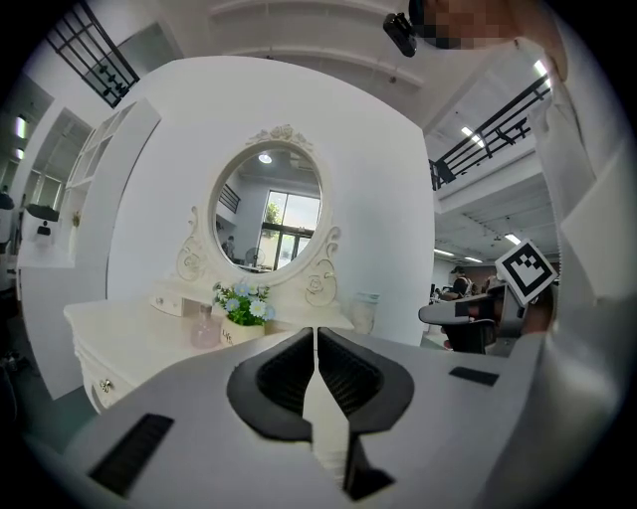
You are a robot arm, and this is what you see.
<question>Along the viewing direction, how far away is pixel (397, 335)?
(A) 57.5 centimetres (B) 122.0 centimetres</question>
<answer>A</answer>
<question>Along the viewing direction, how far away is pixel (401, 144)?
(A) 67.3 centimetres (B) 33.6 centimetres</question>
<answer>A</answer>
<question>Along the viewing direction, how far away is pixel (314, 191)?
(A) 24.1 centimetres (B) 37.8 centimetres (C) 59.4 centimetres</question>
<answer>C</answer>
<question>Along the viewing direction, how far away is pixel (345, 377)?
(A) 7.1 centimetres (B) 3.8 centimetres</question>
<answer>A</answer>
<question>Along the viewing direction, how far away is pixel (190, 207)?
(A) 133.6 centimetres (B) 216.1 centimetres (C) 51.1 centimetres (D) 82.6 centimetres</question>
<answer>C</answer>
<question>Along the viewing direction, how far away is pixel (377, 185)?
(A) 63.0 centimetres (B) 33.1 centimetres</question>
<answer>A</answer>
